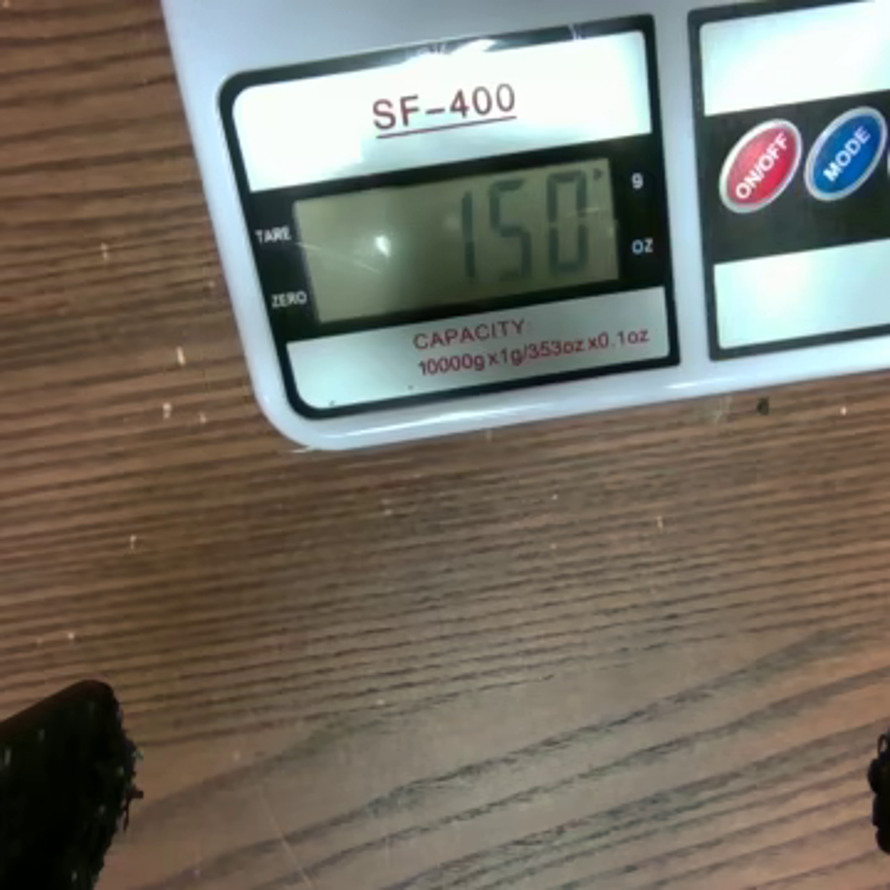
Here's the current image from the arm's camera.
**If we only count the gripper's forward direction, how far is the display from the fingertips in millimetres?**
It's 62 mm.

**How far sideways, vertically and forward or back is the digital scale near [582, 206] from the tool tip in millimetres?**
That's 10 mm to the right, 50 mm up and 64 mm forward.

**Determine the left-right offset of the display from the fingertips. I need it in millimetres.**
Should be 11 mm to the left.

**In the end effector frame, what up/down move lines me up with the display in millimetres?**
Jog 44 mm up.

